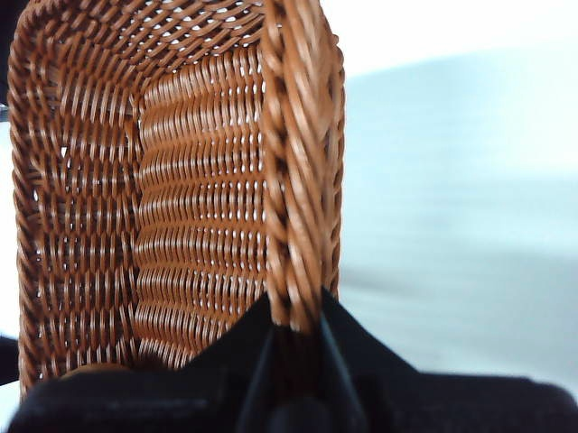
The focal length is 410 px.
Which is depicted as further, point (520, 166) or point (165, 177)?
point (520, 166)

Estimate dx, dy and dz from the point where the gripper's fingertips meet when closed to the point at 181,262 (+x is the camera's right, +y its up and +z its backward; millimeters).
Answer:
(-64, 3, -100)

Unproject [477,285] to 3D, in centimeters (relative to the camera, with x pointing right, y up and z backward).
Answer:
(11.2, -4.4, -25.4)

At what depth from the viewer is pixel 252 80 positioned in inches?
7.86

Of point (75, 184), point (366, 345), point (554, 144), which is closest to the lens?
point (366, 345)

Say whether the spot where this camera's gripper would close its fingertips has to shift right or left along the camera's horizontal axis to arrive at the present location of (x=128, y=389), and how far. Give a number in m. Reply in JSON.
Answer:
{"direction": "left", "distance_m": 0.024}

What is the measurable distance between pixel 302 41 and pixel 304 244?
51 mm

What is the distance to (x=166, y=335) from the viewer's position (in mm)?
225

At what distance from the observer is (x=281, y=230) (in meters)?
0.104

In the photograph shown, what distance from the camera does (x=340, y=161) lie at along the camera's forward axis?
5.65 inches

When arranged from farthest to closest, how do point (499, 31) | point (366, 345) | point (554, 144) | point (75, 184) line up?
1. point (499, 31)
2. point (554, 144)
3. point (75, 184)
4. point (366, 345)

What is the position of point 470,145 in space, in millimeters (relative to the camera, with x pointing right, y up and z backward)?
(121, 48, -284)

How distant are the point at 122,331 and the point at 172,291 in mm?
46

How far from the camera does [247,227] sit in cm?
19.5

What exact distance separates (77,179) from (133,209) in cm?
3.5

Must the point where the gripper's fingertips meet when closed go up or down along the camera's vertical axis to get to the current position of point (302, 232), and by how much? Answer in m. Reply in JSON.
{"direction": "up", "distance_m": 0.025}

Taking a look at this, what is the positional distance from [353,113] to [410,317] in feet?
0.570

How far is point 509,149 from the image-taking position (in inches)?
10.63

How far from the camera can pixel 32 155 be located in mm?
217

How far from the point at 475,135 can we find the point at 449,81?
0.172 feet

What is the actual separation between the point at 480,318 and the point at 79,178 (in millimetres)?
249

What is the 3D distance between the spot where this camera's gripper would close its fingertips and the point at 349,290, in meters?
0.180

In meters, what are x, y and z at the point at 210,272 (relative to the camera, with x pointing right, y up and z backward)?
(-0.044, -0.030, -0.209)

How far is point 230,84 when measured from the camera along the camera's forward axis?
0.682 ft

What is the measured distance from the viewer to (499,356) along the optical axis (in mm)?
236

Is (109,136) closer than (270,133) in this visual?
No

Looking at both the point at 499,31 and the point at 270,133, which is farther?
the point at 499,31
